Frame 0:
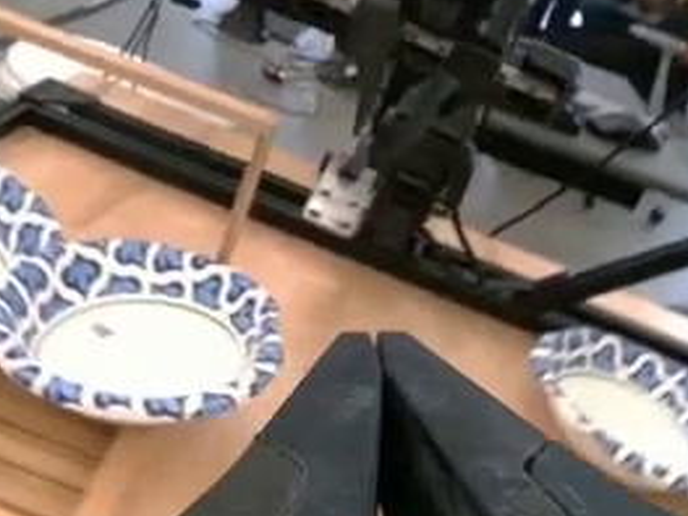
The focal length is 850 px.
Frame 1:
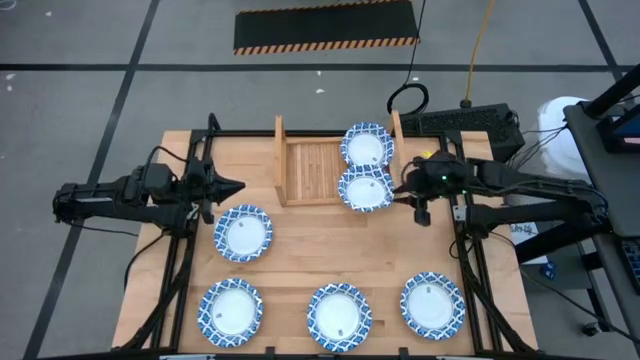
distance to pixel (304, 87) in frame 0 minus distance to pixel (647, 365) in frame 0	2735 millimeters
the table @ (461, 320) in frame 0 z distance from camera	757 millimeters
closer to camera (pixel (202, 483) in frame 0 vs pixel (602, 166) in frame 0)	pixel (202, 483) in frame 0
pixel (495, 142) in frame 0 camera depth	1101 millimeters
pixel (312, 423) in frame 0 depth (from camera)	78 millimeters
